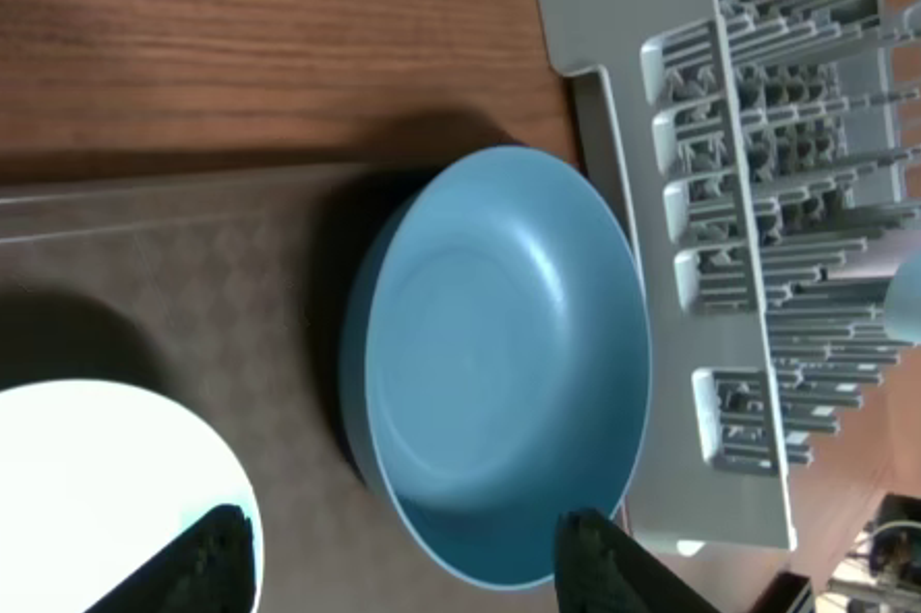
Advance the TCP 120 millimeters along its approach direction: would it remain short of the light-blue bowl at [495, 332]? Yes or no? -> yes
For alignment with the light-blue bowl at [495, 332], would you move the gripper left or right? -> right
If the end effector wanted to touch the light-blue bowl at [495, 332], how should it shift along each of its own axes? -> right by 51 millimeters, down by 103 millimeters, forward by 253 millimeters
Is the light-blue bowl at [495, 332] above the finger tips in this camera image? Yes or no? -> yes
